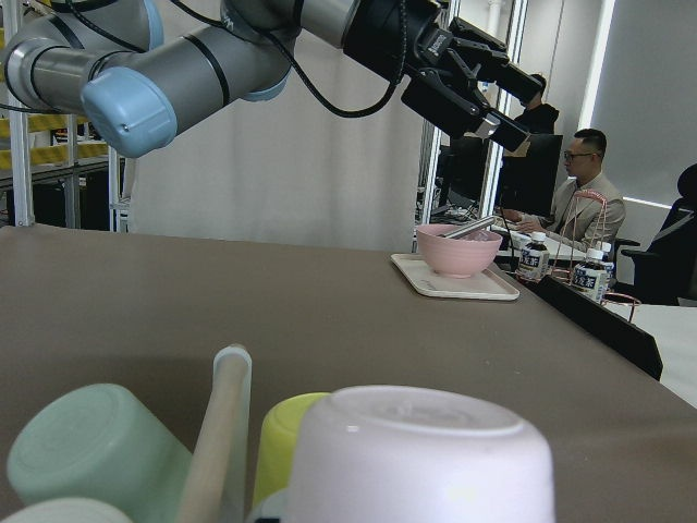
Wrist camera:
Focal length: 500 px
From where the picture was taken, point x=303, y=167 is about 187.7 cm away.
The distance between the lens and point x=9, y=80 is 57.9 cm.
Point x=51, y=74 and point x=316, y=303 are 52.0 cm apart.
